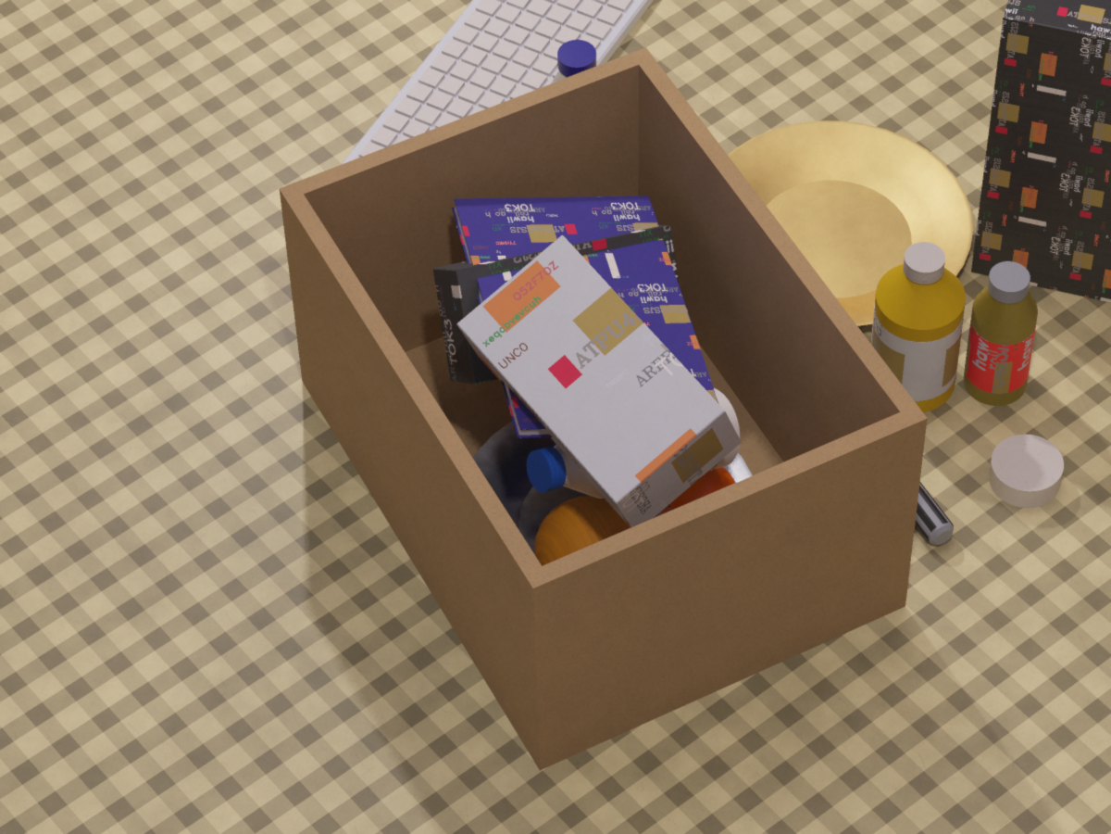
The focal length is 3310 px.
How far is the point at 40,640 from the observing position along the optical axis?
2407 mm

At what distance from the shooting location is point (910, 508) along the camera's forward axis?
7.601 ft

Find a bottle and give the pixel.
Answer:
(920, 324)

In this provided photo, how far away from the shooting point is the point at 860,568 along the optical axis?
234.3cm

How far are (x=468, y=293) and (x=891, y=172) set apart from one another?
456 mm

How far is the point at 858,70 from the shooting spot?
2753 millimetres

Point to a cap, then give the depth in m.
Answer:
[1026, 471], 2.463 m

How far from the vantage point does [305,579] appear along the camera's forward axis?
7.997ft

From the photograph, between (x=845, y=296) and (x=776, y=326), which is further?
(x=845, y=296)

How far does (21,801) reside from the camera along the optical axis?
91.42 inches

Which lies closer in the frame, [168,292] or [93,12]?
[168,292]

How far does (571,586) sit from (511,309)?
0.224m

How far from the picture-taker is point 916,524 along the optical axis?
244.6cm

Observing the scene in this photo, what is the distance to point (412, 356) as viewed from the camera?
256.5 centimetres

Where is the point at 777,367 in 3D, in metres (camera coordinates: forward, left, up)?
(2.430, -0.163, 0.036)

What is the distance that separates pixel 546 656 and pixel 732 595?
0.480ft

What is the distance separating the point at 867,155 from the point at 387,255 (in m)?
0.437

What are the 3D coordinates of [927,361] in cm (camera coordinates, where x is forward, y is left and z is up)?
(247.8, -27.8, 4.1)

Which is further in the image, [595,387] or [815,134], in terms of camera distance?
[815,134]
